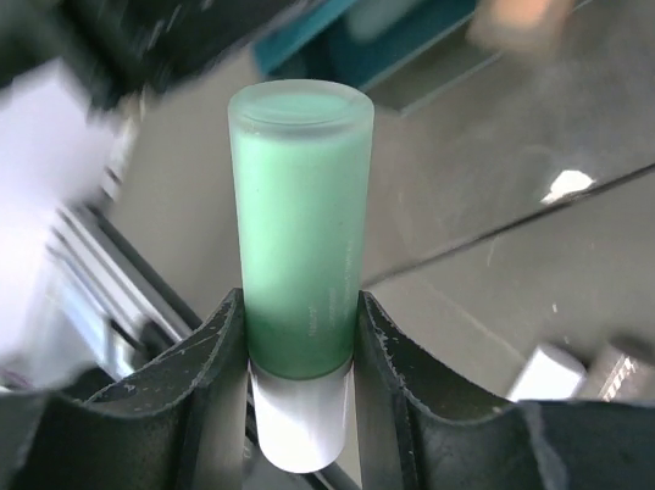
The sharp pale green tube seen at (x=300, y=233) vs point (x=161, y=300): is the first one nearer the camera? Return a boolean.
True

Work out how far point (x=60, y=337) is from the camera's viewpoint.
65.4 centimetres.

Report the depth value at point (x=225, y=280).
47.3 centimetres.

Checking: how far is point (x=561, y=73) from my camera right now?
29.3 centimetres.

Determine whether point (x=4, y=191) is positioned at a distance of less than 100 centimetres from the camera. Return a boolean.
True

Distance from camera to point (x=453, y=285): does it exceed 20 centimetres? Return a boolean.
True

